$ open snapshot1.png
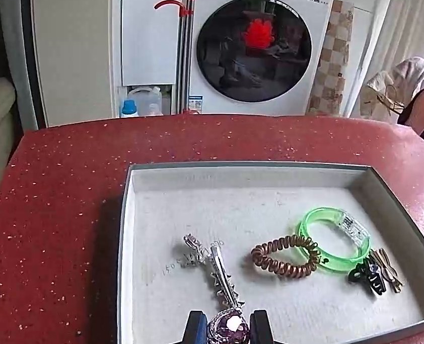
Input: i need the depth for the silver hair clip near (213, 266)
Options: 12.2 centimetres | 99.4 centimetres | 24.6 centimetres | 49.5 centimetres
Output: 24.6 centimetres
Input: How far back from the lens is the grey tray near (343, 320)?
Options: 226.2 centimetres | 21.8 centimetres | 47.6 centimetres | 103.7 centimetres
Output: 21.8 centimetres
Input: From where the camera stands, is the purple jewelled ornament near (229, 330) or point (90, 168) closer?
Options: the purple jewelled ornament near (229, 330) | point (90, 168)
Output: the purple jewelled ornament near (229, 330)
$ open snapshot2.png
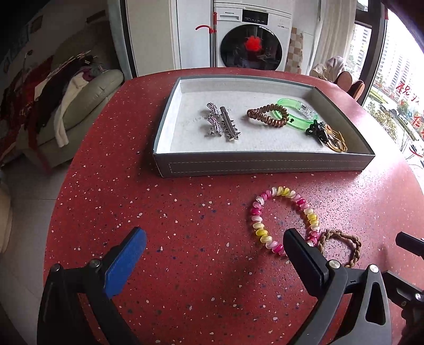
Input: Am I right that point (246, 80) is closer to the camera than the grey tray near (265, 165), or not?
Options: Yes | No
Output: No
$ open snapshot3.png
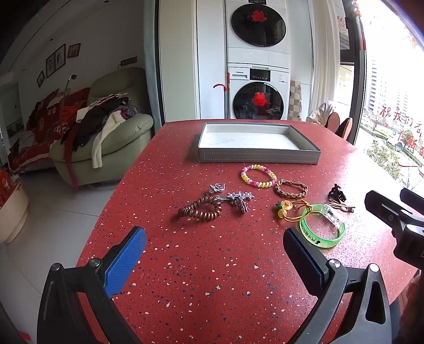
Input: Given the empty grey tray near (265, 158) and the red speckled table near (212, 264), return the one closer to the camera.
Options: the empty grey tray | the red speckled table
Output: the red speckled table
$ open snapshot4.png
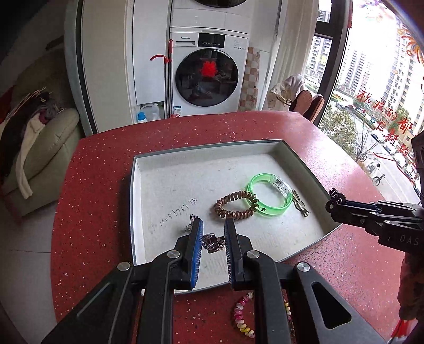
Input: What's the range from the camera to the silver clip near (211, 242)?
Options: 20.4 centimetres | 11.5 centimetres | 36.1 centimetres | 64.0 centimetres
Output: 11.5 centimetres
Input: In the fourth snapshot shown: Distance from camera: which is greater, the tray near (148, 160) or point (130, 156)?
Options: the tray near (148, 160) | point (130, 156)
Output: point (130, 156)
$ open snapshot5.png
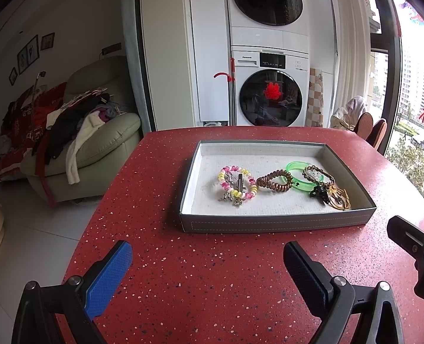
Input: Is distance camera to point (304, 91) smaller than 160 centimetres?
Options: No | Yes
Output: Yes
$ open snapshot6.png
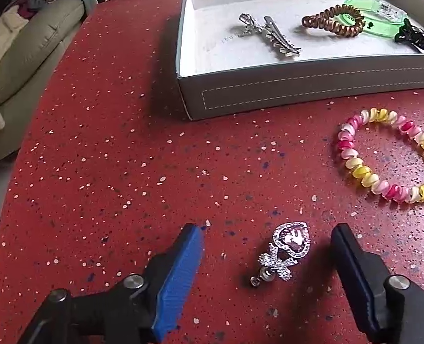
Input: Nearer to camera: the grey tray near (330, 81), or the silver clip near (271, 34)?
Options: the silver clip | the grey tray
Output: the grey tray
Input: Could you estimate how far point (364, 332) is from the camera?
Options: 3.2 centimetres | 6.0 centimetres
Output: 6.0 centimetres
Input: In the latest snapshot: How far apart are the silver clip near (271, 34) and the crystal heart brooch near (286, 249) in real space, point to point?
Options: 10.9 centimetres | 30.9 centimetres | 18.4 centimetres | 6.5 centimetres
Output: 18.4 centimetres
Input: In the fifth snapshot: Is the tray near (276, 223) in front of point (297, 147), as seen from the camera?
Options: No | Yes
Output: Yes
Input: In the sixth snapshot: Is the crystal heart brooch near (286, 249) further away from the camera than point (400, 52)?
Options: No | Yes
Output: No
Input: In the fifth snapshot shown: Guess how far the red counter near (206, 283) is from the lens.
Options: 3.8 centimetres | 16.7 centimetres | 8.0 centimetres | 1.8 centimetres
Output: 16.7 centimetres
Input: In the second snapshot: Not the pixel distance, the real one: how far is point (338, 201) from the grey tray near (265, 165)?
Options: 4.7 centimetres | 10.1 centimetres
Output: 10.1 centimetres
